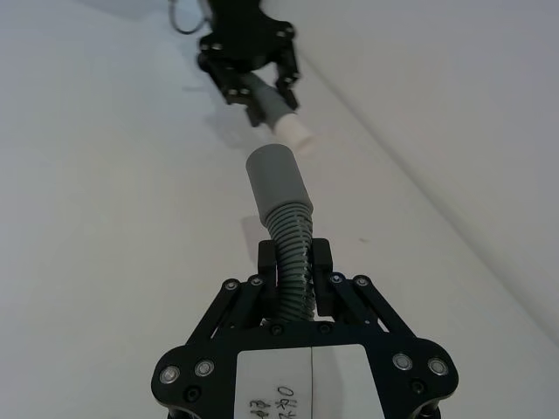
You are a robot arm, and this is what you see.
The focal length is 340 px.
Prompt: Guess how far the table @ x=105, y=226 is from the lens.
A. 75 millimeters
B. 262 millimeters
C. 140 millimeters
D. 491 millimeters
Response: B. 262 millimeters

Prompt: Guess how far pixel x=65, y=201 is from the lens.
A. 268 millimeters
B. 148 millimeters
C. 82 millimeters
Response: A. 268 millimeters

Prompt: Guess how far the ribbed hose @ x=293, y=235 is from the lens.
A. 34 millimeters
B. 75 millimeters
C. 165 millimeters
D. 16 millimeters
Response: C. 165 millimeters

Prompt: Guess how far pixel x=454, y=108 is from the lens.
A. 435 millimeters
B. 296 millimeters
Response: A. 435 millimeters

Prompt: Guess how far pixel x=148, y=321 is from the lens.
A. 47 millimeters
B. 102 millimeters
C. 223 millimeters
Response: C. 223 millimeters

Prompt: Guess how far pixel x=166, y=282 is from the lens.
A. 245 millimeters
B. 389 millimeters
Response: A. 245 millimeters

